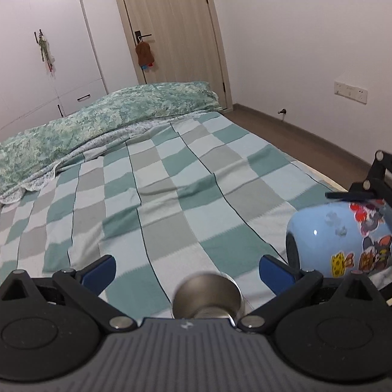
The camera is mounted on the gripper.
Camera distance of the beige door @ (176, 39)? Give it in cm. I'd estimate 177 centimeters.
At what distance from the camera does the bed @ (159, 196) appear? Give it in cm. Approximately 56 centimeters.
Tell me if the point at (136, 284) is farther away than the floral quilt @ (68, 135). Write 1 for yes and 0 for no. 0
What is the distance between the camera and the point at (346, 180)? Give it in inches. Approximately 48 inches.
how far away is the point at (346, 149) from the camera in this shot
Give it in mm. The depth is 1280 millimeters.
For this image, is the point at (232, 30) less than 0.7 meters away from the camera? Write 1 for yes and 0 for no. 0
